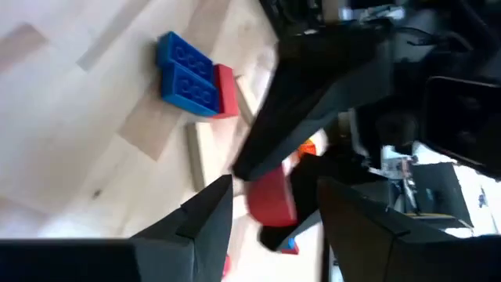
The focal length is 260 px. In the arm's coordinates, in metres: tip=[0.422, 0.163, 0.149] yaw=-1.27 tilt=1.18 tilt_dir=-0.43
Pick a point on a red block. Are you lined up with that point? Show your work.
Red block: at (270, 197)
Where the gripper would land if lowered straight down: (276, 186)
Error right in the image ≈ 0.002 m
Error up in the image ≈ -0.004 m
Image right, in the arm's axes = (cos(yaw), sin(yaw)) = (cos(-1.27), sin(-1.27)) = (0.296, -0.955)
Image up, in the arm's axes = (-sin(yaw), cos(yaw)) = (0.955, 0.296)
Move = error right × image right + error up × image up = 0.002 × (0.296, -0.955) + (-0.004) × (0.955, 0.296) = (-0.003, -0.003) m
Target = tip + move = (0.422, 0.163) + (-0.003, -0.003) = (0.419, 0.160) m
Distance to move = √((-0.003)² + (-0.003)²) = 0.004 m
Lined up (within 0.02 m)? 0.004 < 0.02, so yes
